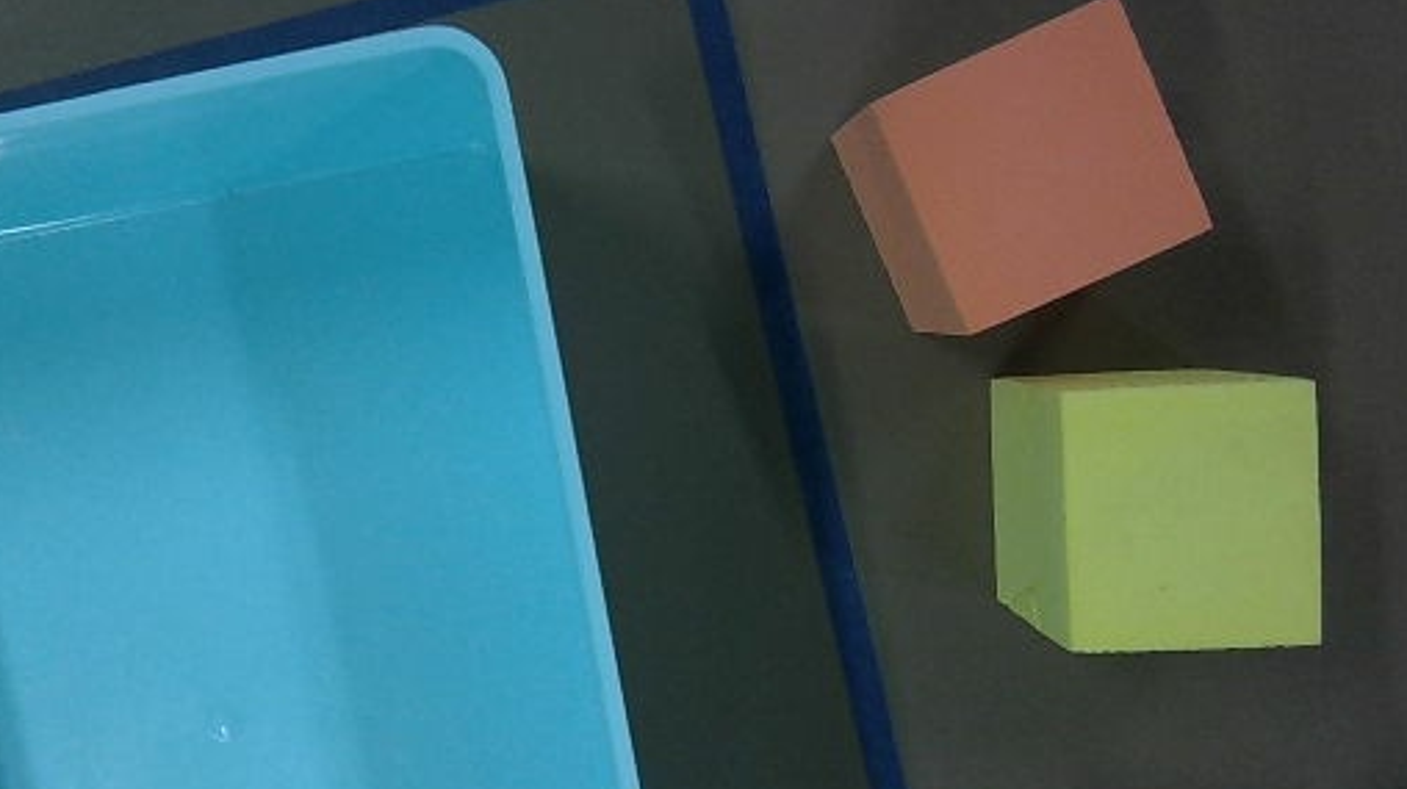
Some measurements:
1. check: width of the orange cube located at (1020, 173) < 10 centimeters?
Yes.
